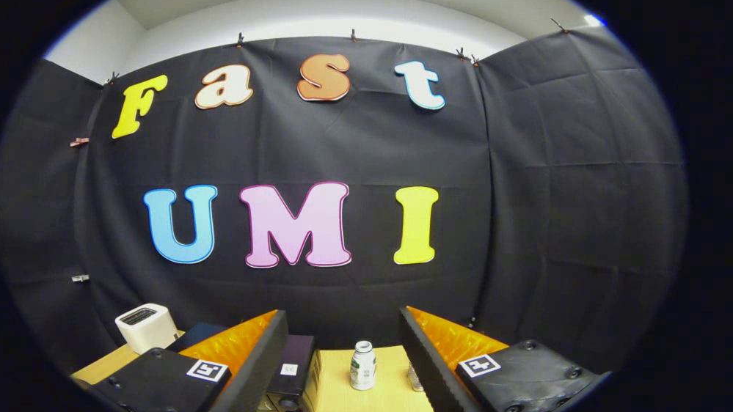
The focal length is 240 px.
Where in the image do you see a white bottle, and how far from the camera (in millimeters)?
[363,365], 396 millimeters

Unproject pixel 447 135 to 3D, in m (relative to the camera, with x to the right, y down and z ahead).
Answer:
(0.317, -0.314, 0.863)

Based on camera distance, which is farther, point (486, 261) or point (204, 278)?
point (486, 261)

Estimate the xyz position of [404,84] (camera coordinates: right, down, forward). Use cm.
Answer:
(16.1, -54.6, 82.7)

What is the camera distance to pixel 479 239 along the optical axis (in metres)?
0.894

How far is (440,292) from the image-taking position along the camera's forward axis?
2.775 ft

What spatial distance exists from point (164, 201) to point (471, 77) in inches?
55.69

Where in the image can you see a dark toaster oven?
[292, 384]

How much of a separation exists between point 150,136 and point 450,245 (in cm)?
126.6

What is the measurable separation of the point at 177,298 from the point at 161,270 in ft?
0.439

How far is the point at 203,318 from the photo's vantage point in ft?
2.111

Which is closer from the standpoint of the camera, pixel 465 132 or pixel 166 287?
pixel 166 287

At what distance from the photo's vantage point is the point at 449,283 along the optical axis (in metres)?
0.856

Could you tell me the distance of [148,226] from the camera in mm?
602

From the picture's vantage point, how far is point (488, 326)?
0.811 metres

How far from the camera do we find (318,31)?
0.749 meters

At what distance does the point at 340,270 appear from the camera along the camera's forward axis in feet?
2.497

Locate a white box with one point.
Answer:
(145,326)

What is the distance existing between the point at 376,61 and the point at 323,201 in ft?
2.230
